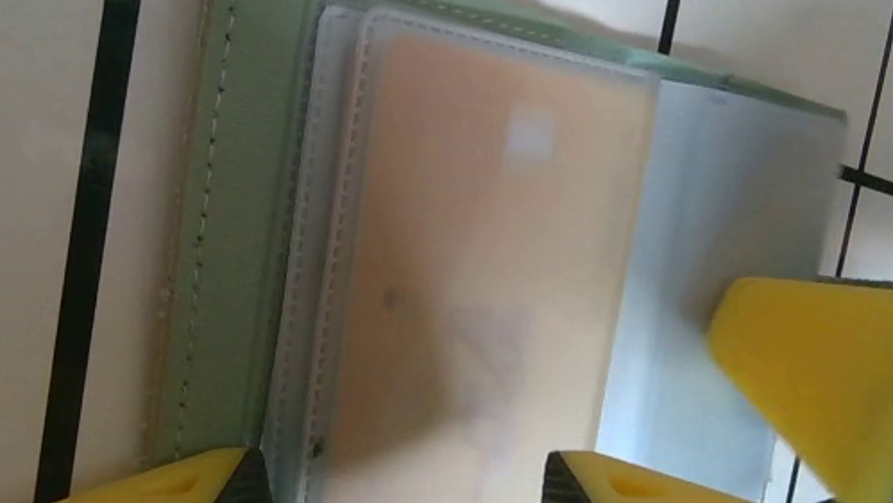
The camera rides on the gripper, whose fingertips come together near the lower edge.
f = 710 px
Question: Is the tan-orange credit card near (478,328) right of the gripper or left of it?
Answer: Right

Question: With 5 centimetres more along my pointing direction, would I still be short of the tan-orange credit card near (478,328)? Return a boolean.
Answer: False

